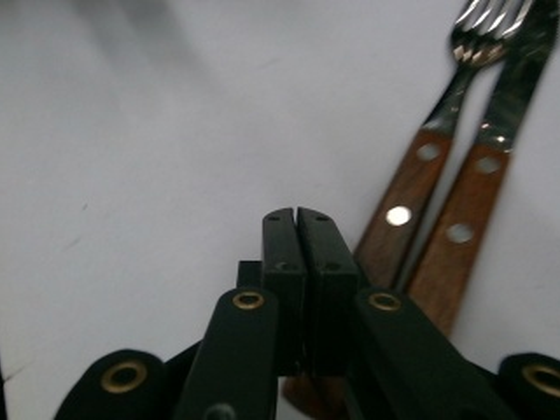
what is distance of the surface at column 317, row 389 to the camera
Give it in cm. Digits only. 8.6
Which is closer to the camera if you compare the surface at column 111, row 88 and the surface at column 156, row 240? surface at column 156, row 240
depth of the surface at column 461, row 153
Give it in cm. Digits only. 13.8
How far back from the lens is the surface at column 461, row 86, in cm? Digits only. 14.8
